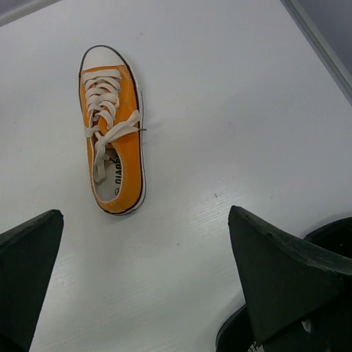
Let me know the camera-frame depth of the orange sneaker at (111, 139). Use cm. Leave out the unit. 33.8
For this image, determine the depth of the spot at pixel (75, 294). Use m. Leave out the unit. 0.359
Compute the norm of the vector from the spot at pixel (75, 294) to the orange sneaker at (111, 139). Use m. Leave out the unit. 0.202
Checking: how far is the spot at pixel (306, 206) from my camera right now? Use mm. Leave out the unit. 371
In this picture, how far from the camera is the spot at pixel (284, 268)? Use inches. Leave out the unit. 3.5
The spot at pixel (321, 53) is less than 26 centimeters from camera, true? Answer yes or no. no
